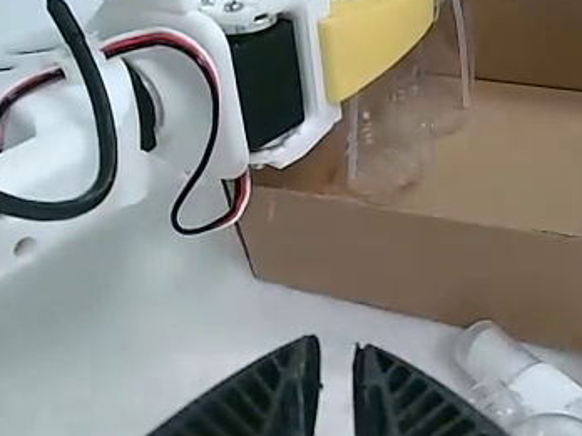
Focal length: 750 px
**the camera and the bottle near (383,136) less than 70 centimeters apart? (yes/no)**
Yes

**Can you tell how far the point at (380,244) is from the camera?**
23.7 centimeters

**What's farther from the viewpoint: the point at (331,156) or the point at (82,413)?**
The point at (331,156)

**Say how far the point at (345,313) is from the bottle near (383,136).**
8.3 centimeters

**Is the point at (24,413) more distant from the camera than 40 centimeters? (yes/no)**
No

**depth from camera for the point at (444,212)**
28.9 centimeters

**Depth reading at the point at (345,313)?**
26.0 centimeters

